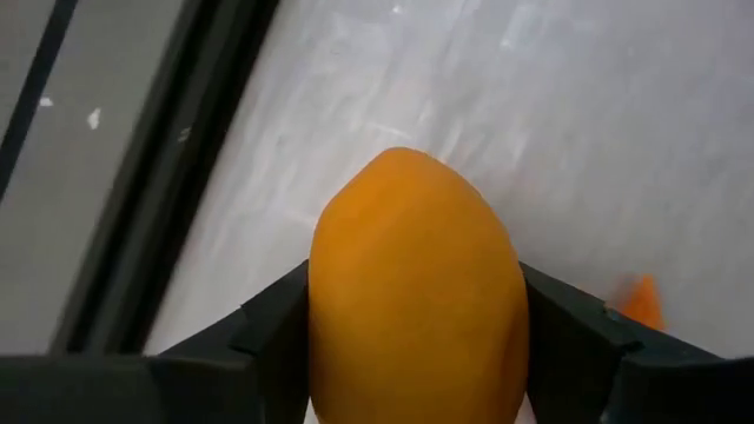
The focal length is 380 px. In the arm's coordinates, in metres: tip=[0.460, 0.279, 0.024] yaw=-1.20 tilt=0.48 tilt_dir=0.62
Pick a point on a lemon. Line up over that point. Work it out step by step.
Lemon: at (415, 296)
Where the gripper would land: (415, 282)
Gap right in the picture ≈ 0.002 m
Gap up in the picture ≈ 0.000 m
Picture right, in the arm's axes = (cos(yaw), sin(yaw)) = (cos(-1.20), sin(-1.20)) = (0.362, -0.932)
Picture up, in the arm's axes = (-sin(yaw), cos(yaw)) = (0.932, 0.362)
Move = gap right × picture right + gap up × picture up = 0.002 × (0.362, -0.932) + 0.000 × (0.932, 0.362) = (0.001, -0.002) m
Target = tip + move = (0.460, 0.279) + (0.001, -0.002) = (0.461, 0.277) m
Distance to move = √(0.001² + (-0.002)²) = 0.002 m
Lined up to begin with (within 0.02 m)? 0.002 < 0.02, so yes
